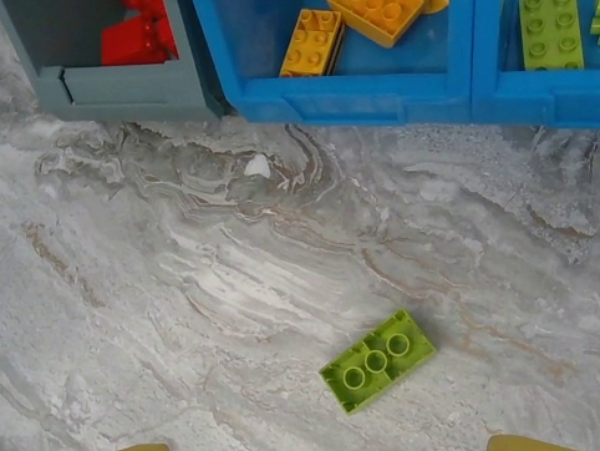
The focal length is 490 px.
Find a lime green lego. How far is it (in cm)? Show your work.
Location: (397, 346)
Edge pixels: (335, 393), (419, 329)
Apparent size = √((419 − 335)² + (393 − 329)²) = 106 px
Real size ≈ 6.2 cm
Distance = focal length × real size / apparent size = 490 × 6.2 / 106 = 28.7 cm
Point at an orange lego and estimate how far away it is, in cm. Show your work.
Location: (314, 47)
Edge pixels: (292, 39), (338, 54)
Apparent size = √((338 − 292)² + (54 − 39)²) = 48 px
Real size ≈ 3.4 cm
Distance = focal length × real size / apparent size = 490 × 3.4 / 48 = 34.7 cm
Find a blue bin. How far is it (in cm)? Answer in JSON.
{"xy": [416, 81], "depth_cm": 27.0}
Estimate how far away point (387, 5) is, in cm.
32.3
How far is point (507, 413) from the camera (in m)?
0.274
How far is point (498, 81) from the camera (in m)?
0.253
